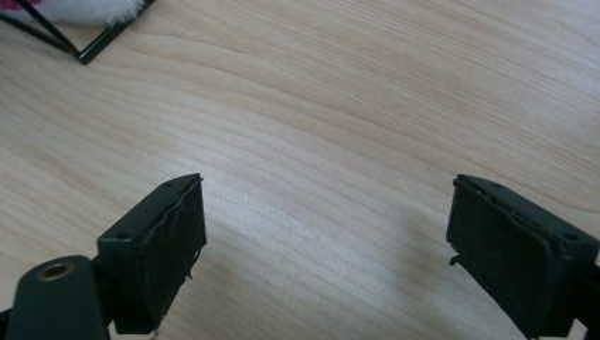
<question>Please determine whether pixel (x=225, y=20) is closer to the camera than pixel (x=365, y=128).</question>
<answer>no</answer>
<question>What distance is pixel (x=442, y=248) from the camera at?</question>
<answer>I'd say 11.0 cm.</answer>
<question>Give an estimate of the distance between pixel (x=350, y=186) and pixel (x=246, y=204).</question>
<answer>Looks like 4.0 cm.</answer>
<question>I'd like the distance from the camera to pixel (x=276, y=159).</question>
<answer>Its depth is about 12.5 cm.</answer>
<question>How far from the camera would you say pixel (x=285, y=241) is?</question>
<answer>Roughly 11.1 cm.</answer>
